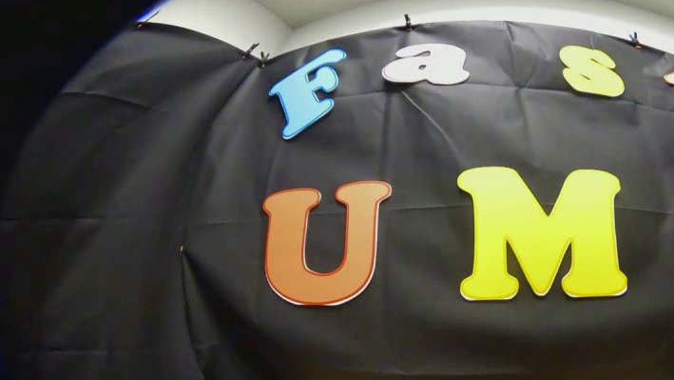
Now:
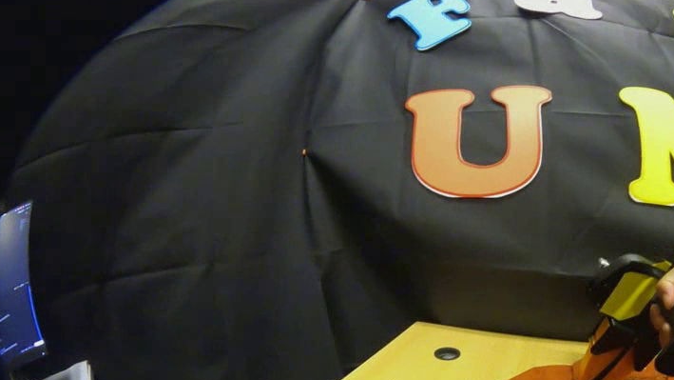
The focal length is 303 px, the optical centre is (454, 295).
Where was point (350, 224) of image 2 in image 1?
[221, 321]
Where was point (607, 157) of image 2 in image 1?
[441, 254]
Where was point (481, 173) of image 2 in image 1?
[321, 281]
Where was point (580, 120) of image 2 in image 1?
[416, 216]
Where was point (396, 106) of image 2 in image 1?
[256, 205]
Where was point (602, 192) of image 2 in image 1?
[433, 294]
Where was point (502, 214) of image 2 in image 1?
[341, 321]
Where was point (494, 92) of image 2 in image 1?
[339, 191]
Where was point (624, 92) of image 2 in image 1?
[462, 177]
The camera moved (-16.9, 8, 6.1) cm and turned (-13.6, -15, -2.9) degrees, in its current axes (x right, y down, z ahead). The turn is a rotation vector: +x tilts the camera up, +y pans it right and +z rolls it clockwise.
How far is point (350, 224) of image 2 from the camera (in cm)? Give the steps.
Match in image 1: (221, 321)
Lens distortion: too large to triangulate
Depth by eye ≈ 67.9 cm
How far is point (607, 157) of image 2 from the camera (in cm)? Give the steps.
Match in image 1: (441, 254)
Lens distortion: too large to triangulate
Depth by eye ≈ 48.0 cm
